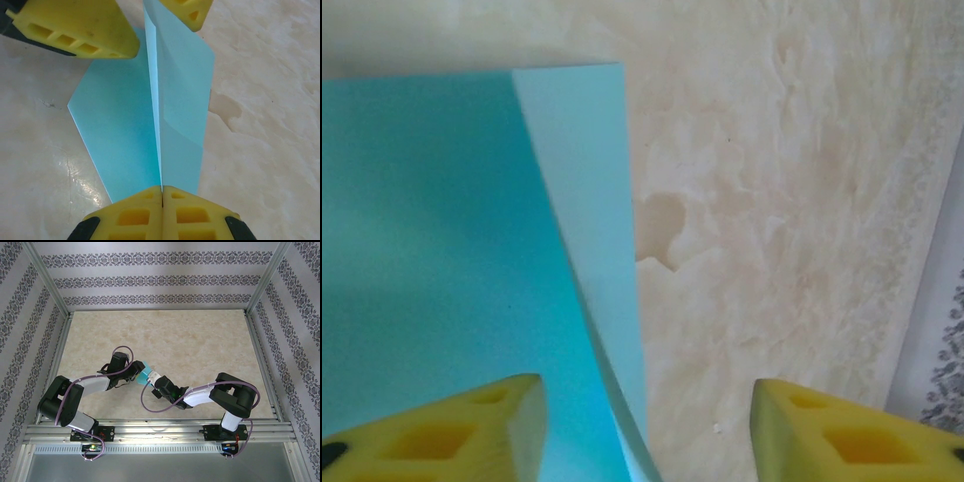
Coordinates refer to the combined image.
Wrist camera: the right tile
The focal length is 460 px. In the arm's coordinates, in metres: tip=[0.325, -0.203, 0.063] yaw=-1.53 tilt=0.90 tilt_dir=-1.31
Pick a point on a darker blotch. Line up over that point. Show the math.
Darker blotch: pixel (659, 229)
Going straight down, the gripper lands at: (510, 327)
Gap right in the image ≈ 0.064 m
Gap up in the image ≈ 0.013 m
Image right, in the arm's axes = (cos(yaw), sin(yaw)) = (cos(-1.53), sin(-1.53)) = (0.041, -0.999)
Image up, in the arm's axes = (-sin(yaw), cos(yaw)) = (0.999, 0.041)
Move = gap right × image right + gap up × image up = 0.064 × (0.041, -0.999) + 0.013 × (0.999, 0.041) = (0.016, -0.063) m
New position = tip + move = (0.325, -0.203) + (0.016, -0.063) = (0.341, -0.266) m
Distance to move = √(0.016² + (-0.063)²) = 0.065 m
Already lined up (within 0.02 m)? 0.065 ≥ 0.02, so no
